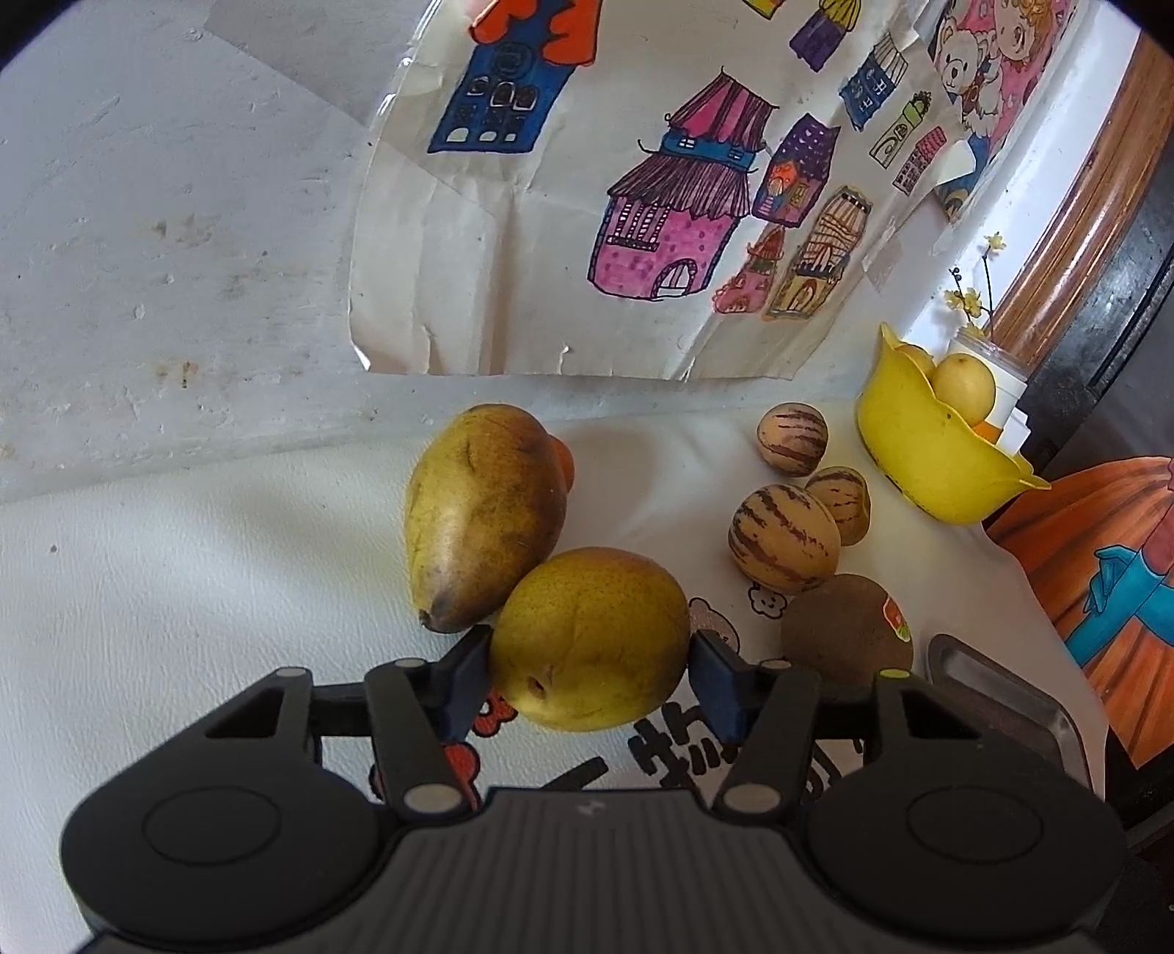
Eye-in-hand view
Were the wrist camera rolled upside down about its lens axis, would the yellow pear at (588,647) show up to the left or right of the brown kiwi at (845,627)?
right
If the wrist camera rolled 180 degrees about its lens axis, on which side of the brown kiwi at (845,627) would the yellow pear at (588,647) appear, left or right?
right
